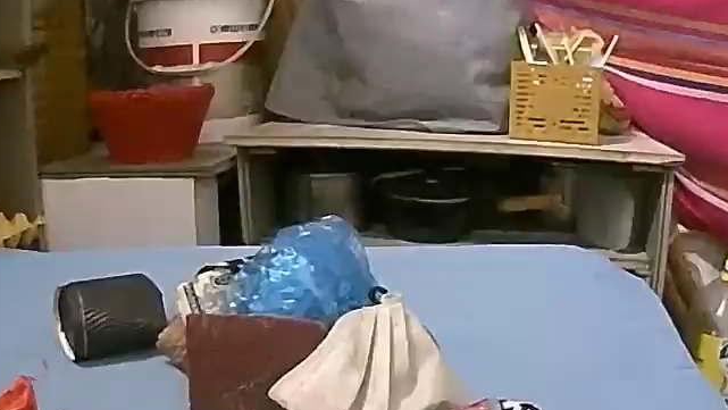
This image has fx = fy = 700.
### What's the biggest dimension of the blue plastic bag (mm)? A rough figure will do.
91

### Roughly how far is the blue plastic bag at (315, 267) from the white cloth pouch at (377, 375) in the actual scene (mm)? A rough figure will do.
82

